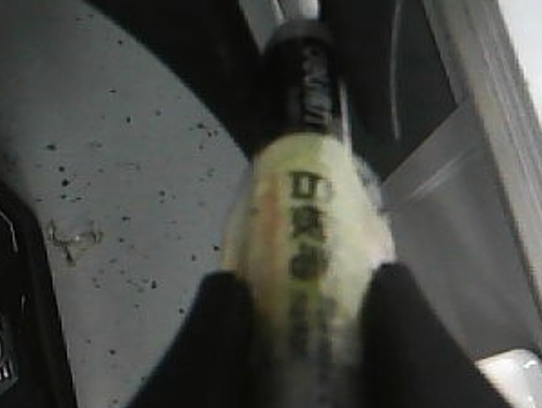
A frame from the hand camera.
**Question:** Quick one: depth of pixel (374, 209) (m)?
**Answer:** About 0.13 m.

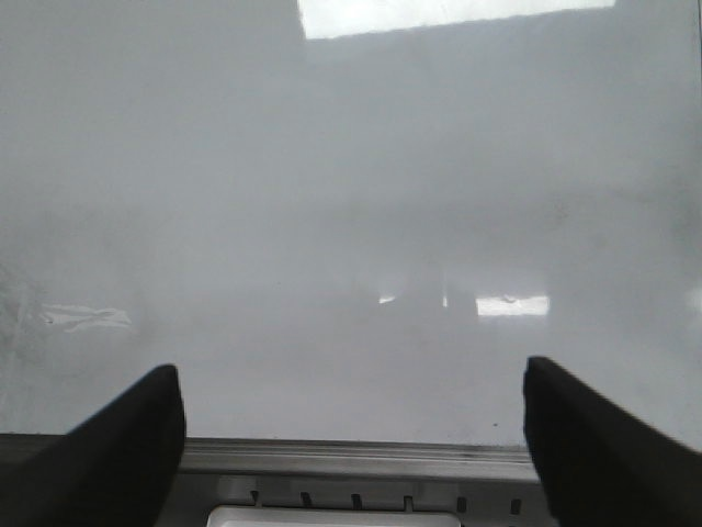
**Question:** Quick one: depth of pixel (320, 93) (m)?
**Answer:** About 0.31 m.

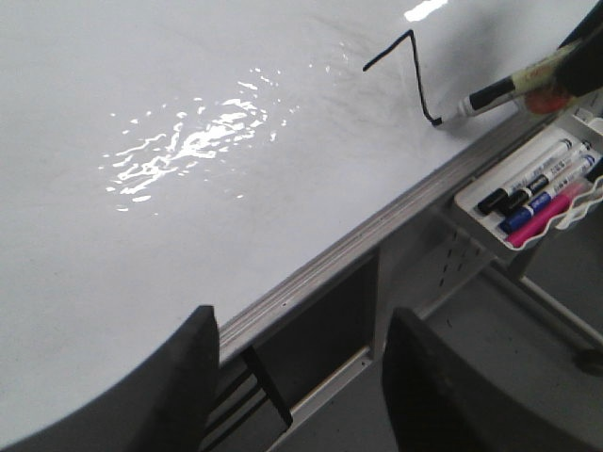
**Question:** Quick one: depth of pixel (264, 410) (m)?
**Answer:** About 0.49 m.

